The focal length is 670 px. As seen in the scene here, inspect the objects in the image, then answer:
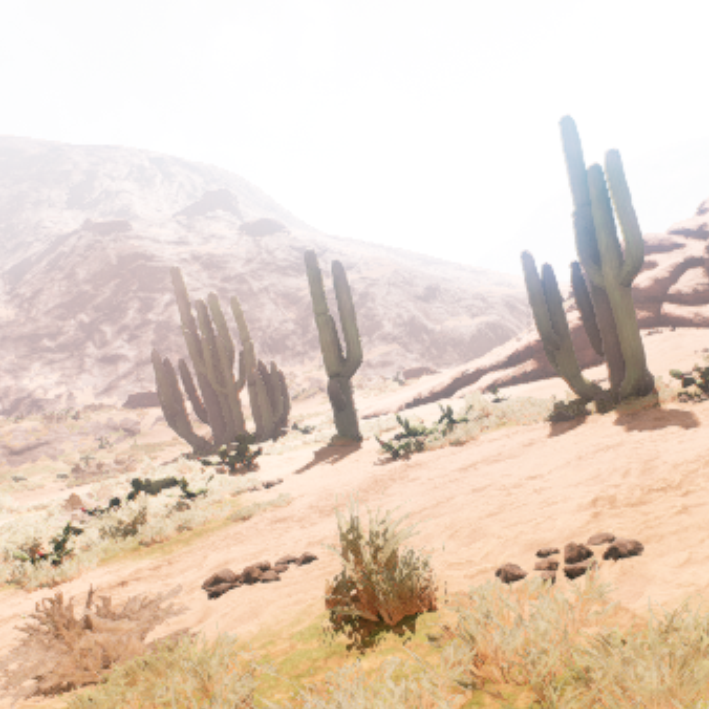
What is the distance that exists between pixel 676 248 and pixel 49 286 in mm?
55990

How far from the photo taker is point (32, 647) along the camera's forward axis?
292cm

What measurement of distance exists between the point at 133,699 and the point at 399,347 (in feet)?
151

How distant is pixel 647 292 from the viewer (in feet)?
64.3

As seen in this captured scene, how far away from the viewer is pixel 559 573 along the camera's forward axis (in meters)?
2.92

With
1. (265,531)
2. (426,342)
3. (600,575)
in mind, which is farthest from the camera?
(426,342)

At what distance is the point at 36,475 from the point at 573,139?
2445 cm

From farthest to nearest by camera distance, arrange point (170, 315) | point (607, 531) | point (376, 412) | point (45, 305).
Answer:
point (45, 305) > point (170, 315) > point (376, 412) > point (607, 531)

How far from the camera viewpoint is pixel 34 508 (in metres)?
12.7

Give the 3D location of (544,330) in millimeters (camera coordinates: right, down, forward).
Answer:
(2568, -292, 8800)

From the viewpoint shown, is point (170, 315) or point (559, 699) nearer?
point (559, 699)

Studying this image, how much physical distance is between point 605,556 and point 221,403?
17.9 meters

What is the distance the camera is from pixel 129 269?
60820mm

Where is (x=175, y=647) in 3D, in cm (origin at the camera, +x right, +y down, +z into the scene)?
(-75, 126, 285)

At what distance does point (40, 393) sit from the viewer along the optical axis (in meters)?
47.7

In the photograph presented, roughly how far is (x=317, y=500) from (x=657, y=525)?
4211 mm

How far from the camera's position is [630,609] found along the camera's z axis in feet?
7.52

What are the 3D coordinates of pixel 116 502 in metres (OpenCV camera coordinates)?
(-3.25, 2.11, 9.61)

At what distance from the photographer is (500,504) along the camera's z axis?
4543mm

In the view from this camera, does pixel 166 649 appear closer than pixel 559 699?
No

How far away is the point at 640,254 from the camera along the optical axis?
792 centimetres

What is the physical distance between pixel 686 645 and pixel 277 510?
5498mm

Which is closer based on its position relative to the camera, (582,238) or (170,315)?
(582,238)
